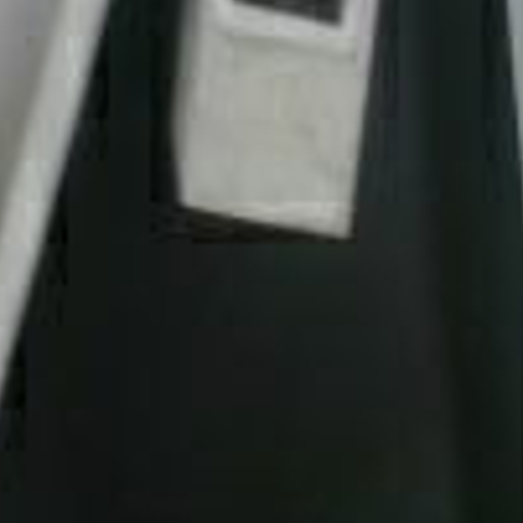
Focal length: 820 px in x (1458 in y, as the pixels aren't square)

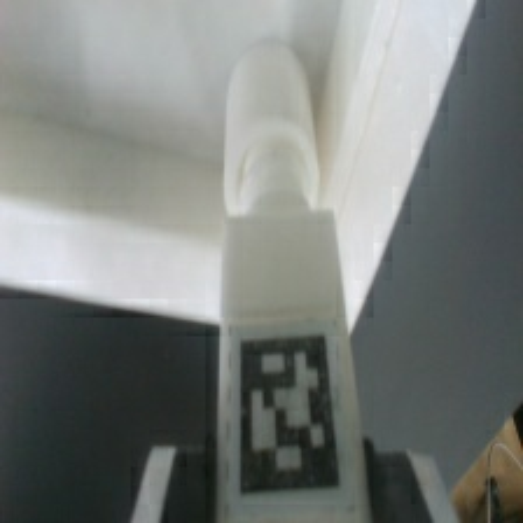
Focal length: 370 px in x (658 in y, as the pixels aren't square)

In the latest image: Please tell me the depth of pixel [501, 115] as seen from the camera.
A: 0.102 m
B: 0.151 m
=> B
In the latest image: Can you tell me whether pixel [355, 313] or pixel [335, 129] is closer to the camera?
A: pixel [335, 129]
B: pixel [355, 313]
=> A
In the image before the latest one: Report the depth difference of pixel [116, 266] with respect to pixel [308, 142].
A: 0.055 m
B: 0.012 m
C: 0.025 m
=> C
